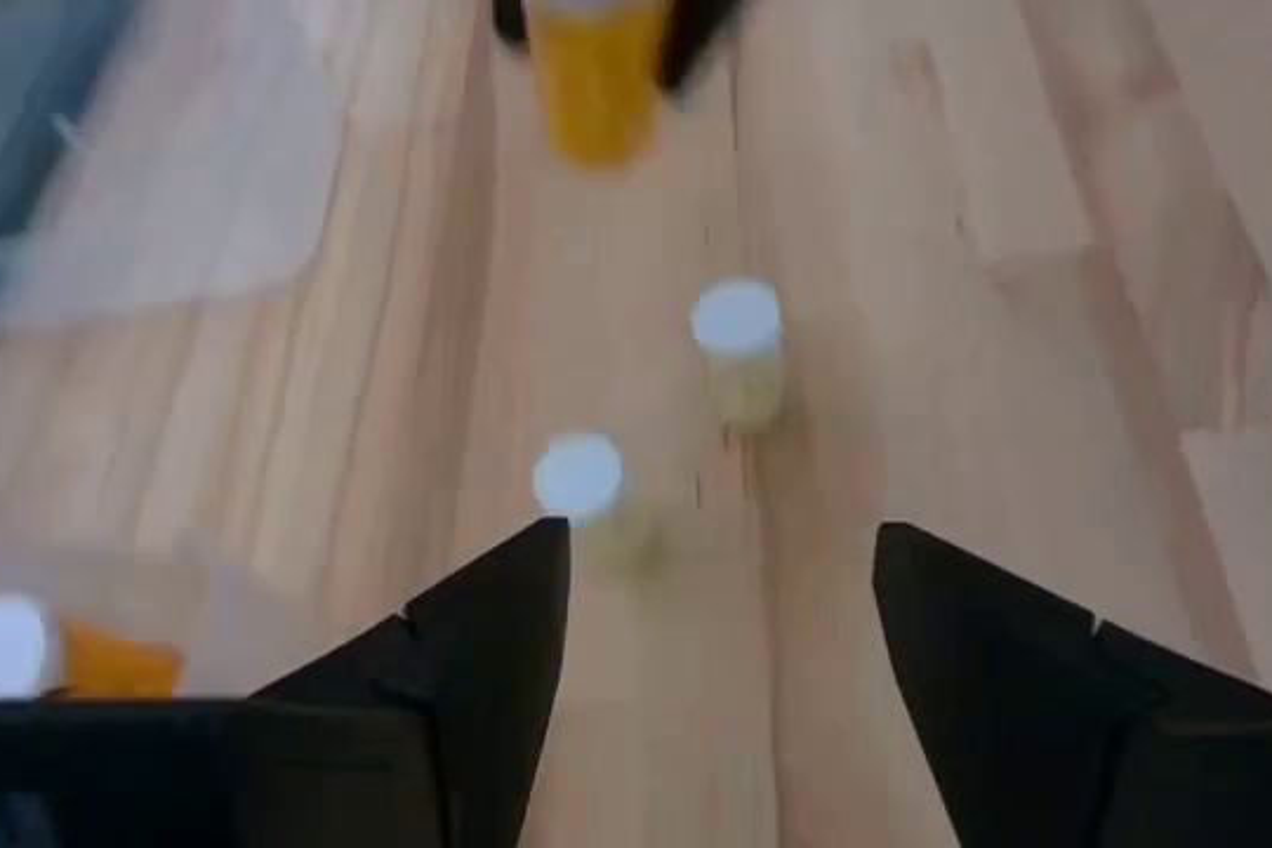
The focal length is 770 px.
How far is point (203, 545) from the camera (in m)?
0.308
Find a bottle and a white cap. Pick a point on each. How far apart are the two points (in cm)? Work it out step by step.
Bottle: at (738, 314), depth ≈ 23.3 cm
White cap: at (580, 469), depth ≈ 21.8 cm
Offset in the image plane ≈ 6.6 cm
Depth offset = 23.3 − 21.8 = 1.5 cm
Total distance = √(offset in the image plane² + depth offset²) = √(6.6² + 1.5²) = 6.8 cm
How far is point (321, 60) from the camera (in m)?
0.439
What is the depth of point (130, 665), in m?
0.248
